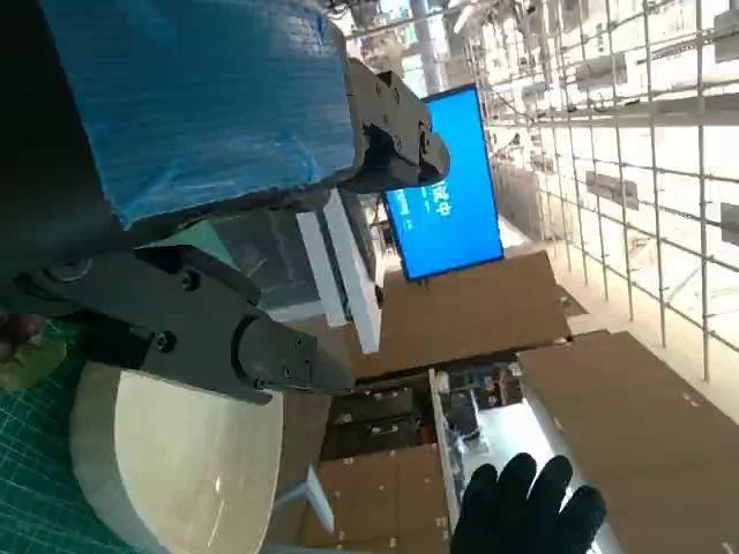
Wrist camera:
Prompt: How far from point (188, 451) is point (174, 438)?
Options: 4.4 in | 2.1 in | 1.0 in | 0.5 in
Response: 1.0 in

Prompt: How far from point (69, 405) is point (437, 523)?
Options: 178.2 in | 838.4 in | 386.6 in | 82.2 in
Response: 82.2 in

Prompt: How far from point (398, 501) is point (442, 508)?
Options: 59.7 in | 8.7 in | 16.5 in | 31.4 in
Response: 8.7 in

Prompt: Range to point (188, 451)?
Options: 9.2 in | 5.5 in | 3.3 in | 15.2 in
Response: 15.2 in

Prompt: Work out how far point (174, 438) is from the camera's viewpoint.
Options: 4.8 in | 8.4 in | 14.6 in | 25.2 in
Response: 14.6 in

